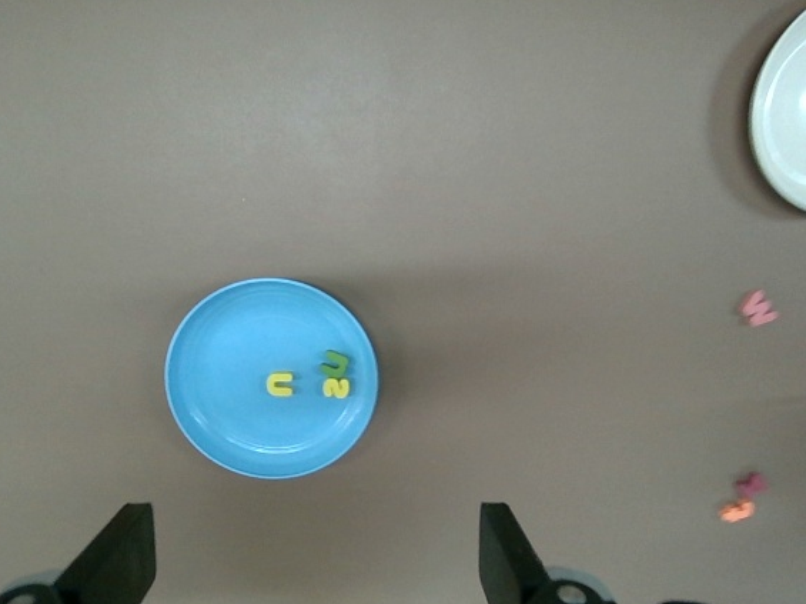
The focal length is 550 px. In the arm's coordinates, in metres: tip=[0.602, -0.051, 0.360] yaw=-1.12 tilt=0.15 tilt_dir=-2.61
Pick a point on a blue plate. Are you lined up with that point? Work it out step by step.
Blue plate: pixel (256, 329)
Going straight down, the gripper lands at: (337, 279)
Gap right in the picture ~ -0.079 m
Gap up in the picture ~ -0.044 m
Picture right, in the arm's axes = (cos(yaw), sin(yaw)) = (cos(-1.12), sin(-1.12)) = (0.436, -0.900)
Picture up, in the arm's axes = (-sin(yaw), cos(yaw)) = (0.900, 0.436)
Move = gap right * picture right + gap up * picture up = -0.079 * (0.436, -0.900) + (-0.044) * (0.900, 0.436) = (-0.074, 0.052) m
Goal = tip + move = (0.602, -0.051) + (-0.074, 0.052) = (0.528, 0.001) m
Length of the move = sqrt((-0.074)**2 + 0.052**2) = 0.090 m
Lined up (within 0.02 m)? 0.090 >= 0.02, so no
